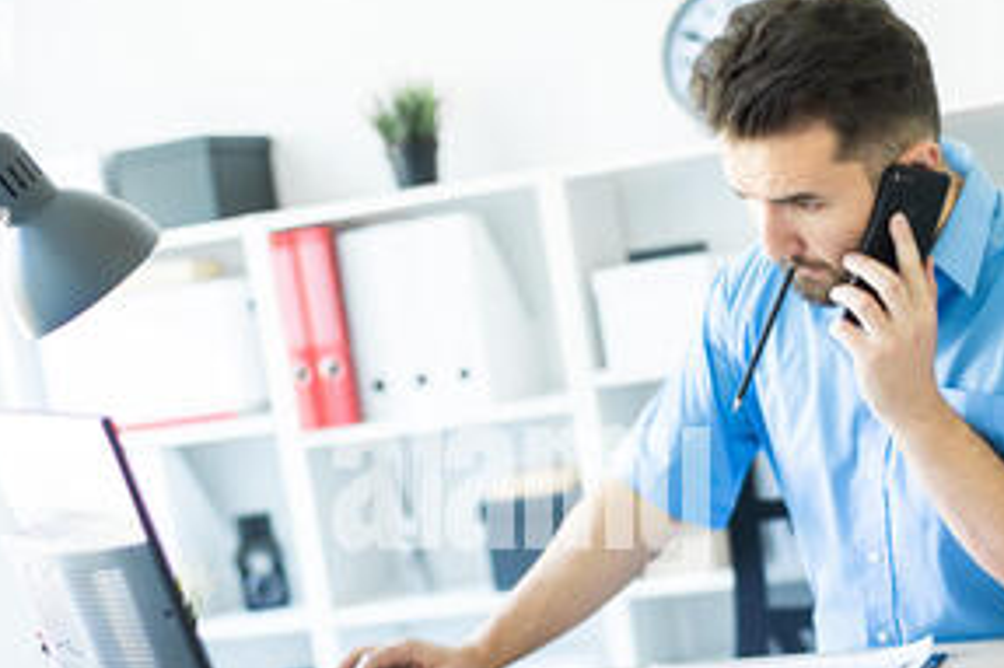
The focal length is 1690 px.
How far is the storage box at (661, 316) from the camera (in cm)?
275.2
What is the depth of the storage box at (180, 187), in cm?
296.1
